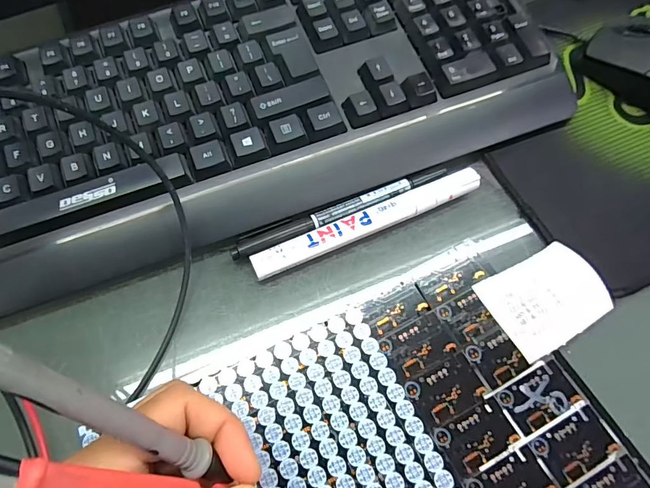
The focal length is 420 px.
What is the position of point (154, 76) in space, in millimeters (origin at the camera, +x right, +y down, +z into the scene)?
(-106, -102, 244)

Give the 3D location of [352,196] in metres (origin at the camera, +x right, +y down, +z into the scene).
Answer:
(0.014, -0.028, 0.257)

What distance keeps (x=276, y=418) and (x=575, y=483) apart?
13.8 cm

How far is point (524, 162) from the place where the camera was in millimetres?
285

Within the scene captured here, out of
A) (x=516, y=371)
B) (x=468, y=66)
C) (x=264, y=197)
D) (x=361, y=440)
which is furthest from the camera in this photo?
(x=468, y=66)

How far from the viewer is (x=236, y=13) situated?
0.867 feet

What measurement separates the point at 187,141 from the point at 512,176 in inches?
7.87

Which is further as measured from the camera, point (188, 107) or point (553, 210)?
point (553, 210)

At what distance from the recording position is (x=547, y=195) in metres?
0.277

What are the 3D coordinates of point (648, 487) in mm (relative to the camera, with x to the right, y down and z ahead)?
(141, 109, 208)

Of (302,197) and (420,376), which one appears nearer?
(420,376)

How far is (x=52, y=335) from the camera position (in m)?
0.218

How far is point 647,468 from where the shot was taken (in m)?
0.212

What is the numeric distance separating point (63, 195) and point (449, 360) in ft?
0.739

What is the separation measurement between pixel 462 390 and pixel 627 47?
0.795 ft

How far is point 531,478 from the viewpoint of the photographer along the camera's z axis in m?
0.204

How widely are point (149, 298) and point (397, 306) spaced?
0.459 ft

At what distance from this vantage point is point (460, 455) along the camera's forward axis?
20.4 cm

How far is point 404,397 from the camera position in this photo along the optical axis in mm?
211

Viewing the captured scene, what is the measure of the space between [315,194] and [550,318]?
0.139 meters

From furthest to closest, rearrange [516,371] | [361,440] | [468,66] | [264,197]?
[468,66]
[264,197]
[516,371]
[361,440]

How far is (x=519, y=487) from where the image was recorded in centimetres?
20.3

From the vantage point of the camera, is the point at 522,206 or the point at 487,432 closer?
the point at 487,432
